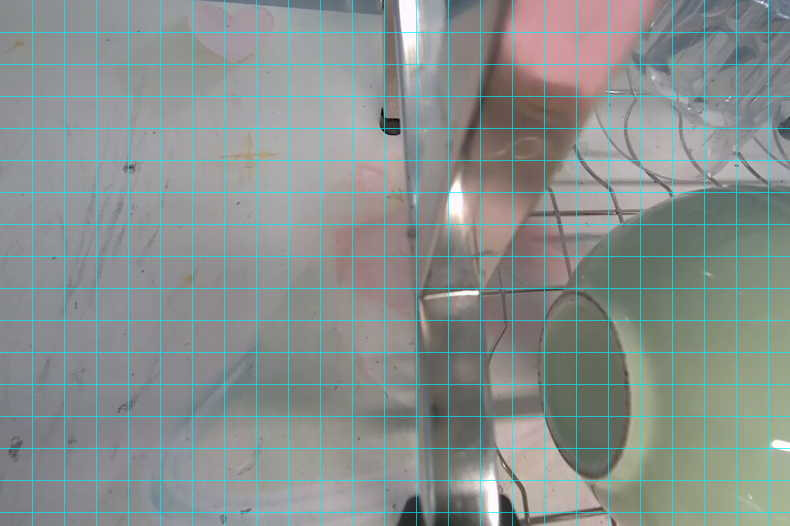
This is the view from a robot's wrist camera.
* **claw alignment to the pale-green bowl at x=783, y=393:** right by 68 mm and up by 27 mm
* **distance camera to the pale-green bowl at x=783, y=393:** 87 mm
